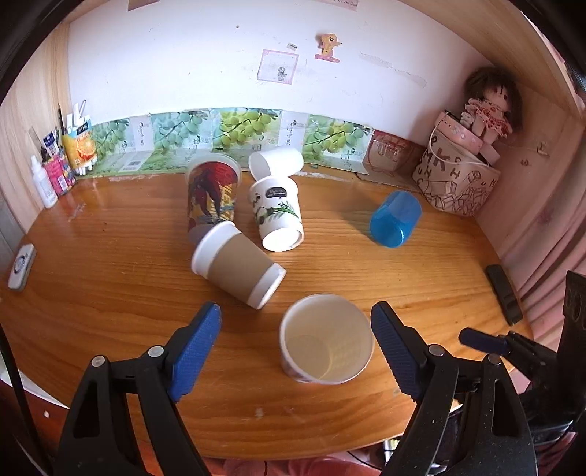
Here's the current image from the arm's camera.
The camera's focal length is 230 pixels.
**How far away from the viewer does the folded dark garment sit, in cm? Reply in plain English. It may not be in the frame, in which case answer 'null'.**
null

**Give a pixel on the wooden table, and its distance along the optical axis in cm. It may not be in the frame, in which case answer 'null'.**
110,278, 22 cm

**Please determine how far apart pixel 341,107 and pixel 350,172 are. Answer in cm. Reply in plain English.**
Best guess: 15 cm.

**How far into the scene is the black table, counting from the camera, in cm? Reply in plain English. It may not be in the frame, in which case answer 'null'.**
null

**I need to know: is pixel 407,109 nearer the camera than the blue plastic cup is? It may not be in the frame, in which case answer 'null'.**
No.

